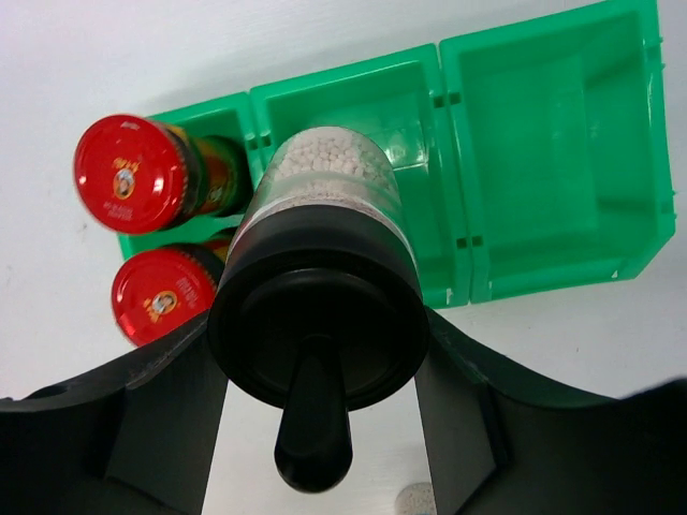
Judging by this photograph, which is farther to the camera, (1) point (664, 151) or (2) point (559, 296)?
(2) point (559, 296)

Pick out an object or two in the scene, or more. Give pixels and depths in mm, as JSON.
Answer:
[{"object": "green tray", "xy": [558, 140], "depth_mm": 316}, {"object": "black-capped pale jar", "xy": [327, 215], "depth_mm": 111}]

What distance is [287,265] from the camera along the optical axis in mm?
100

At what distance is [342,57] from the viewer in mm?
329

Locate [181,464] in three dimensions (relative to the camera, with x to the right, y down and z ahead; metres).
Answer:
(-0.037, 0.047, 0.098)

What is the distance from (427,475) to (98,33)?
0.488m

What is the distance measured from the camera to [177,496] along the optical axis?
0.096 meters

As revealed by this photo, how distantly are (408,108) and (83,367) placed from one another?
1.298ft

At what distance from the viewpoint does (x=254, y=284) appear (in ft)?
0.336

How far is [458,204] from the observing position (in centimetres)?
26.3

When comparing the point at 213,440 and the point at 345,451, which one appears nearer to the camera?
the point at 345,451

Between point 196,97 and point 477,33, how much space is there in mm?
228

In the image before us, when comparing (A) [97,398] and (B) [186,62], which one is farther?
(B) [186,62]

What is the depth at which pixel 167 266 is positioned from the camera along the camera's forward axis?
0.770 feet

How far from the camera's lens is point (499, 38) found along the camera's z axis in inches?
9.43

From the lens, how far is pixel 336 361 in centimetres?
9.9

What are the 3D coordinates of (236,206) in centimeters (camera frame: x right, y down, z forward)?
(-8.1, -4.5, 32.9)

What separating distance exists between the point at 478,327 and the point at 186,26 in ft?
1.144
